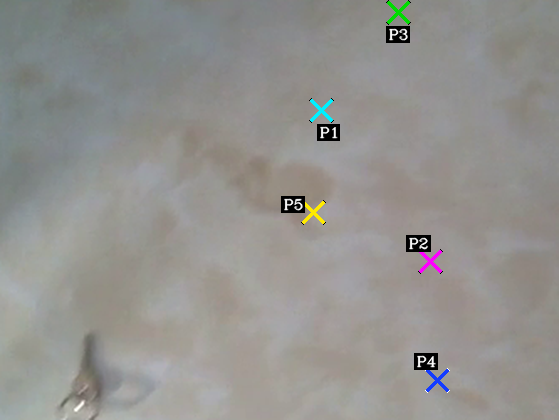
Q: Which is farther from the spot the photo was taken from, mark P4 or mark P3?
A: mark P3
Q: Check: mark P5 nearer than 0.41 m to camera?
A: Yes.
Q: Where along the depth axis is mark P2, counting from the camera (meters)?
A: 0.261
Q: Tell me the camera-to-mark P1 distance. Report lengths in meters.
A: 0.292
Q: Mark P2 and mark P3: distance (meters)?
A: 0.110
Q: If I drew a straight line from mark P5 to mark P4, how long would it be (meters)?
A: 0.087
